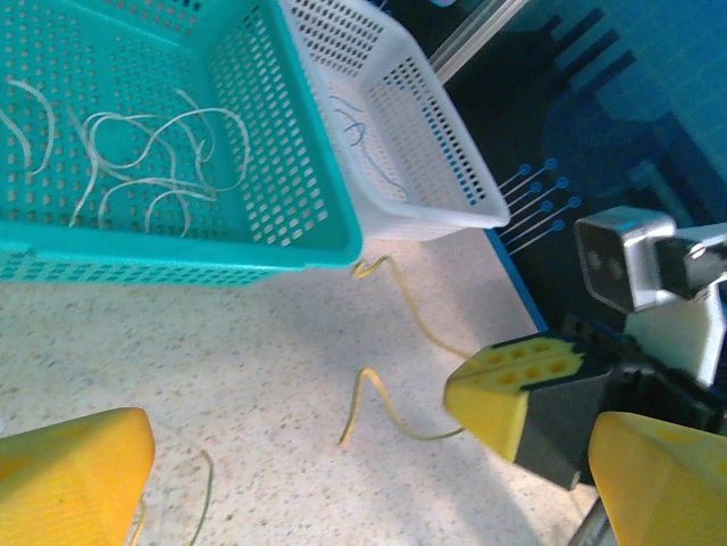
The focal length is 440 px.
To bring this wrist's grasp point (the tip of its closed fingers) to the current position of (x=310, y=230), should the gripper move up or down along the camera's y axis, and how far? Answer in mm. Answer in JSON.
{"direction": "up", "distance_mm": 67}

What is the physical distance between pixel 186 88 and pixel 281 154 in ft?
0.48

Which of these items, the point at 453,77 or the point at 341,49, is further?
the point at 453,77

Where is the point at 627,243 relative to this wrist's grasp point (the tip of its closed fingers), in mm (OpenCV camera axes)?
(110, -46, 92)

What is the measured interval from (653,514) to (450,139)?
0.56 meters

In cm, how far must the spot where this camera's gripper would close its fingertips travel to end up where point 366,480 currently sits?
29.1

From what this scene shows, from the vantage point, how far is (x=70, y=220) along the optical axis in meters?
0.30

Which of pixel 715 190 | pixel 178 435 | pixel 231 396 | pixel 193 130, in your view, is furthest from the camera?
pixel 715 190

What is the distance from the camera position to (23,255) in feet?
0.70

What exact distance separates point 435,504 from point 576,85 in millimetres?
630

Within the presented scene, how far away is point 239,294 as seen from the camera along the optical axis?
1.187 ft

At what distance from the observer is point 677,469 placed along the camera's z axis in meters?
0.07

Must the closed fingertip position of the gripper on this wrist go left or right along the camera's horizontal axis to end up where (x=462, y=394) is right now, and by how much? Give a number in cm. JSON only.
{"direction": "right", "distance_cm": 4.5}

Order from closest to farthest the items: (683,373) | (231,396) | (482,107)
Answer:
(683,373) → (231,396) → (482,107)

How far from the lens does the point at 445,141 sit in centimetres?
59.3

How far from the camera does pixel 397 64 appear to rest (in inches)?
25.31

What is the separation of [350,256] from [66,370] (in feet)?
0.61

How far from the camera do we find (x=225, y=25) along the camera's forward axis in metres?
0.45

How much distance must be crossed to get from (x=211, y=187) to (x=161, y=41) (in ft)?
0.58

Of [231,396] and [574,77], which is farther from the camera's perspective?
[574,77]

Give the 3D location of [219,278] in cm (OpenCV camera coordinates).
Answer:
(-10.4, 0.4, 32.0)

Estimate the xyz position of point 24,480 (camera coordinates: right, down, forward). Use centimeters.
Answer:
(-4.9, 3.0, 6.4)

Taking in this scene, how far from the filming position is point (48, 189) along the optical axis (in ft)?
0.97

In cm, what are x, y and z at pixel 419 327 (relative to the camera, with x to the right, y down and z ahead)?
(6.3, 6.1, 49.5)

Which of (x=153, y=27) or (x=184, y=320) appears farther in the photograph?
(x=153, y=27)

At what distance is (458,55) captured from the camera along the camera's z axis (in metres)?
0.78

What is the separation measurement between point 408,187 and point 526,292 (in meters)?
0.29
